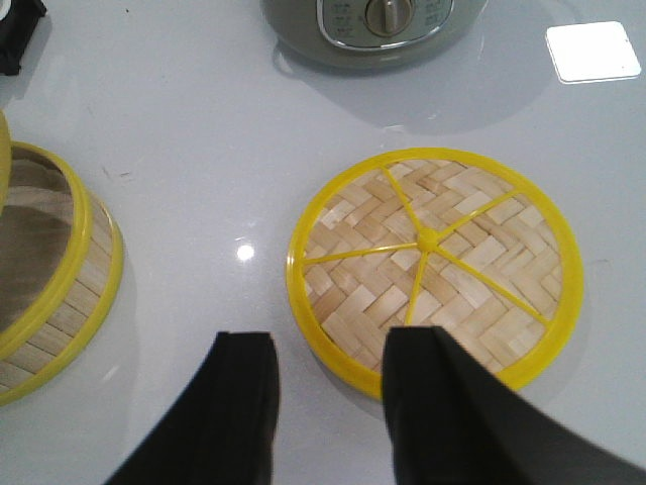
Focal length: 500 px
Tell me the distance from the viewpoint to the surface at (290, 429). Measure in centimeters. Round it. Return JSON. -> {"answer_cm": 35}
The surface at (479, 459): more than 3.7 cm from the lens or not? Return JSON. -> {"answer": true}
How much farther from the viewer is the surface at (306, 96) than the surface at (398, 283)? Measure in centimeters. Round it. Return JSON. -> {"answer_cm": 16}
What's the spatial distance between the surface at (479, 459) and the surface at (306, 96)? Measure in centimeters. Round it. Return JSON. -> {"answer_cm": 48}
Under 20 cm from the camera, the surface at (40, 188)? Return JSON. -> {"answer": false}
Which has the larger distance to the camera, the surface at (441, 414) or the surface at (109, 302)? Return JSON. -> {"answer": "surface at (109, 302)"}
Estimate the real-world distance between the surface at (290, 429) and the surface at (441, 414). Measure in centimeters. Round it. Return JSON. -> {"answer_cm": 29}
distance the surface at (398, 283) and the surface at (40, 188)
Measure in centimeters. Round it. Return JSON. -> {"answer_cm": 33}
